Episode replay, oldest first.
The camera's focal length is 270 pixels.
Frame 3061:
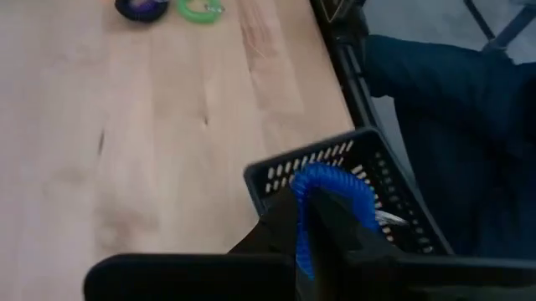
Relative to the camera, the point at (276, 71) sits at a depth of 33 cm.
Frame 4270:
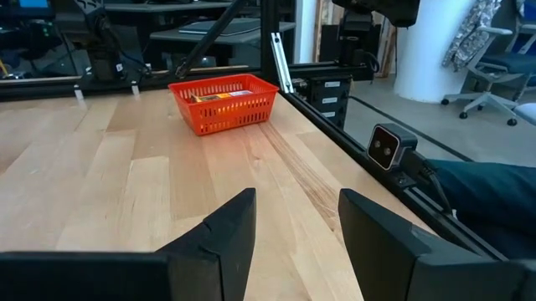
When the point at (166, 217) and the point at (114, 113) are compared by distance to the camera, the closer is the point at (166, 217).
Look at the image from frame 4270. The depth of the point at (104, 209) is 31 cm.
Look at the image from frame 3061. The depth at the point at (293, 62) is 34 cm.
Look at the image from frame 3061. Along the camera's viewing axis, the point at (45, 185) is 22 cm out.
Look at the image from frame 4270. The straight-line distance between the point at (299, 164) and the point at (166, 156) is 21 cm.
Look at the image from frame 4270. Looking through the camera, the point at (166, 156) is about 42 cm away.
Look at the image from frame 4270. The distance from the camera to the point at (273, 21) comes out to 69 cm.
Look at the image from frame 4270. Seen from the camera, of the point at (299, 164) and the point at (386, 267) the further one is the point at (299, 164).
